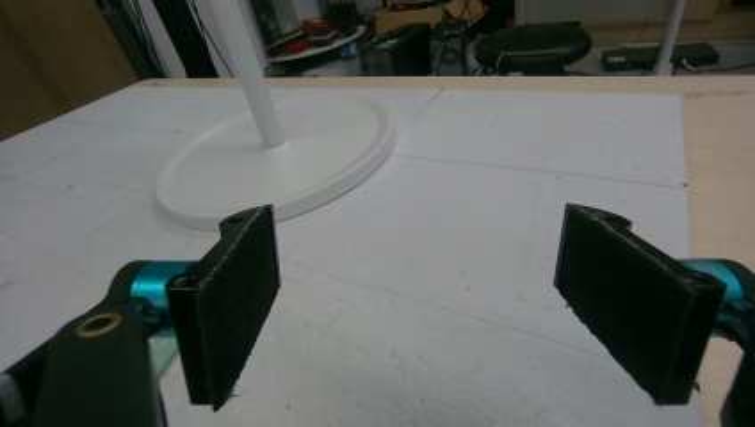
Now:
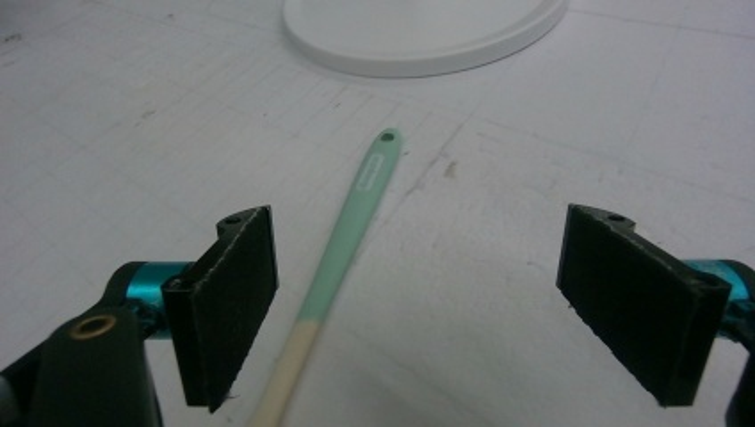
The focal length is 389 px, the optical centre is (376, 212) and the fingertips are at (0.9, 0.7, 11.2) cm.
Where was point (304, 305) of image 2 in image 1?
out of view
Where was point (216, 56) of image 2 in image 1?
[93, 221]
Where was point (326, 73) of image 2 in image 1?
[179, 231]
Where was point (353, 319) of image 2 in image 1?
out of view
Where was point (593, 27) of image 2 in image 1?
[407, 168]
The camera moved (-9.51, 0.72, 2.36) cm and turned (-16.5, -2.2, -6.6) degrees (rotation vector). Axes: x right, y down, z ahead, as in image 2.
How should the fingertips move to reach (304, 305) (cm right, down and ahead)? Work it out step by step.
Same point in image 1: out of view, so can't triangulate
Estimated depth ~ 15.3 cm
Right of the camera = (x - centre x) * depth / focal length = (304 - 376) * 15.3 / 389 = -2.8 cm
Down from the camera = (y - centre y) * depth / focal length = (305 - 212) * 15.3 / 389 = 3.7 cm
Offset = (right, down, depth) - fingertips = (-2.8, 3.7, 15.3) - (0.9, 0.7, 11.2) = (-3.7, 3.0, 4.1) cm
Would closing now pinch that exact spot? no
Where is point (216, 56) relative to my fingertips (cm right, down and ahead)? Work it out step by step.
Same point in image 1: (93, 221)
Lens distortion: small
Corrected for the turn = (93, 221) rotated by (16.5, 2.2, 6.6) degrees = (110, 75)
Shift in x = 110 - 216 = -106 px
Pixels from centre = 110 - 376 = -266 px
Depth = (focal length * move right - pixels from centre * move ahead) / shift = (389 * (-9.51) - (-266) * 2.36) / (-106) = (-3699.39 - (-627.76)) / (-106) = -3071.63 / (-106) = 29.0 cm
Right of the camera ~ -12.1 cm
Down from the camera ~ -11.8 cm
Offset = (right, down, depth) - fingertips = (-12.1, -11.8, 29.0) - (0.9, 0.7, 11.2) = (-13.0, -12.5, 17.8) cm
Would closing now pinch that exact spot? no
